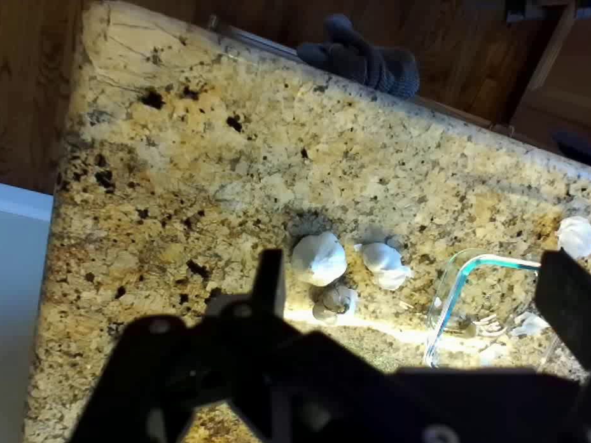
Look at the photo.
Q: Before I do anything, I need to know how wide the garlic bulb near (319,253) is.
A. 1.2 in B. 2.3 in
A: B
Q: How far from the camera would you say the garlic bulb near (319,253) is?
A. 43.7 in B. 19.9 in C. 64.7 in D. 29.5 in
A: B
